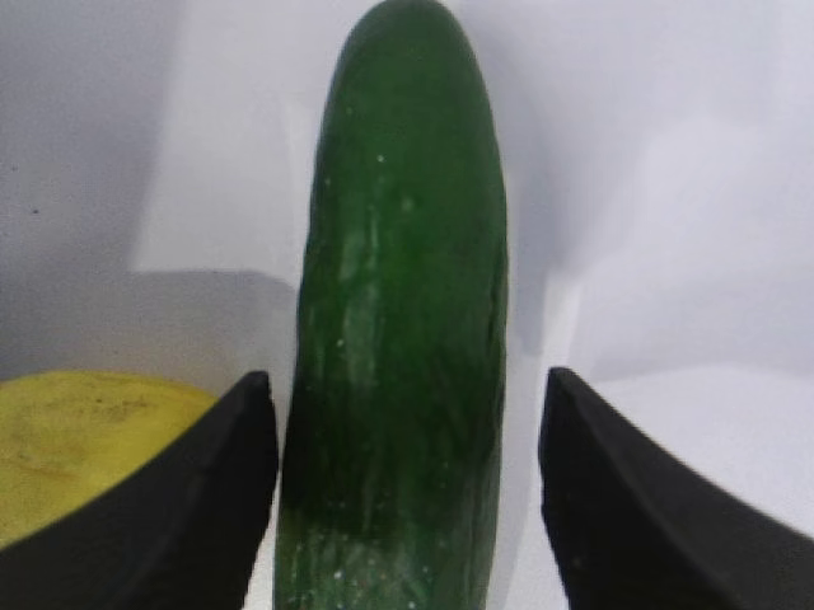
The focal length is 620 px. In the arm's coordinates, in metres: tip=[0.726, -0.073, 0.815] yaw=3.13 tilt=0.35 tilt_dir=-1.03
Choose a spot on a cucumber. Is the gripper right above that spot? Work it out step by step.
Cucumber: at (397, 318)
Spot straight below the gripper: (403, 412)
Gap right in the picture: about 0.002 m
Gap up in the picture: about 0.022 m
Picture right, in the arm's axes = (cos(yaw), sin(yaw)) = (cos(3.13), sin(3.13)) = (-1.000, 0.012)
Picture up, in the arm's axes = (-sin(yaw), cos(yaw)) = (-0.012, -1.000)
Move = gap right * picture right + gap up * picture up = 0.002 * (-1.000, 0.012) + 0.022 * (-0.012, -1.000) = (-0.002, -0.022) m
Goal = tip + move = (0.726, -0.073) + (-0.002, -0.022) = (0.724, -0.095) m
Distance to move = sqrt((-0.002)^2 + (-0.022)^2) = 0.022 m
Lined up (within 0.02 m)? 0.022 >= 0.02, so no
